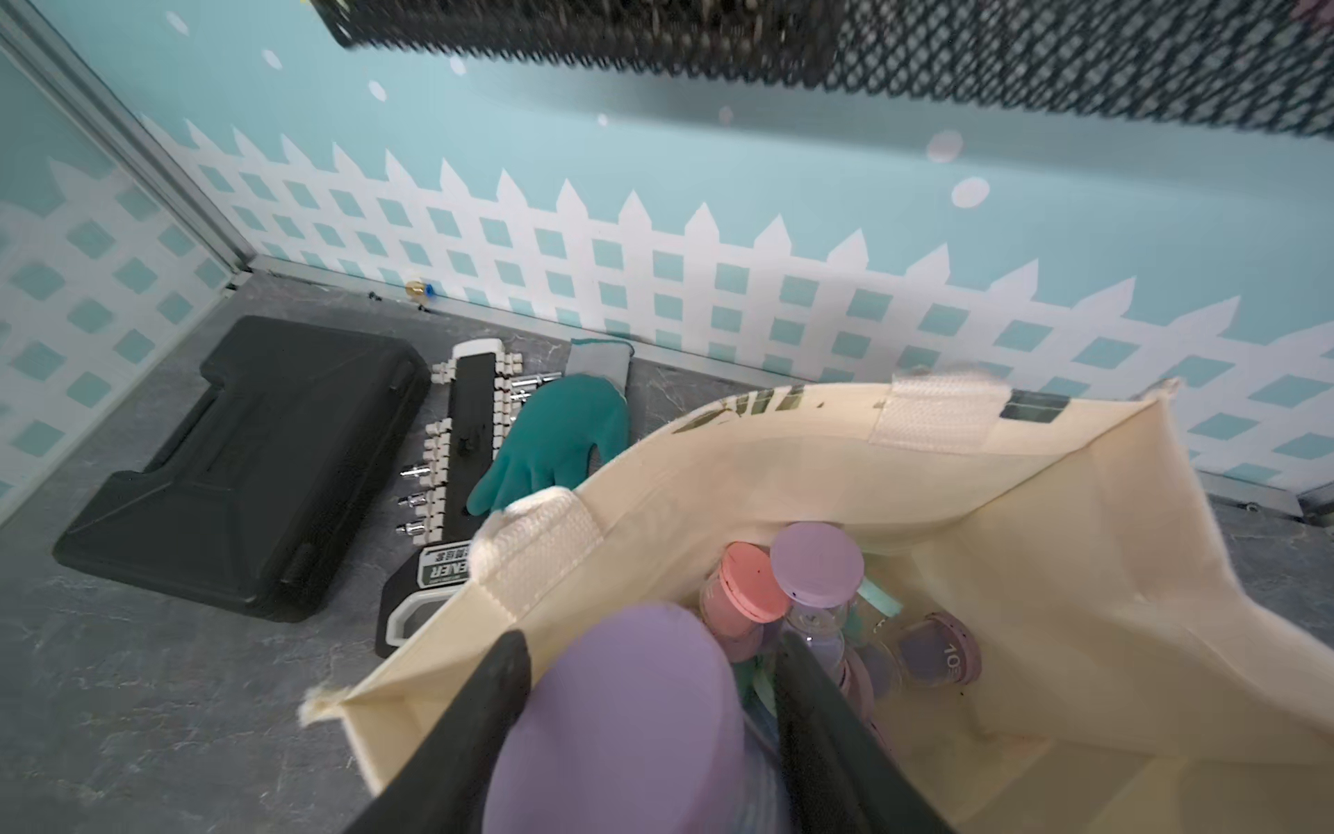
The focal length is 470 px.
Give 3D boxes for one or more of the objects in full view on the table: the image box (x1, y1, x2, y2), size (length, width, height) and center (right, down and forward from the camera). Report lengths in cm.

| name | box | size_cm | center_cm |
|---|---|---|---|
| black plastic tool case | [54, 316, 430, 621] | [22.2, 18.6, 6.7] | [-34.2, 3.6, 40.7] |

